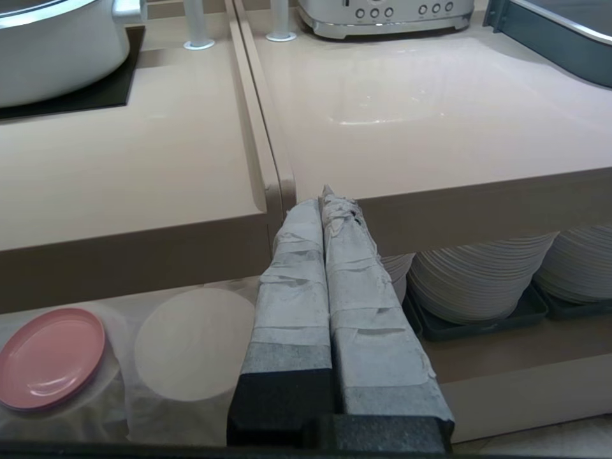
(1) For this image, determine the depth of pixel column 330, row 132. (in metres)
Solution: Close to 0.484 metres.
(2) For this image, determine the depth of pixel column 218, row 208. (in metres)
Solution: Close to 0.386 metres.
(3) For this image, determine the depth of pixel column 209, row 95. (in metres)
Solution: Close to 0.563 metres.
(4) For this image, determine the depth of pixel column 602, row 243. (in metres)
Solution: Close to 0.754 metres.
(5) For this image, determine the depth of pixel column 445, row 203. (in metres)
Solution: Close to 0.416 metres.
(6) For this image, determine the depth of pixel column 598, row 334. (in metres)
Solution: Close to 0.829 metres.
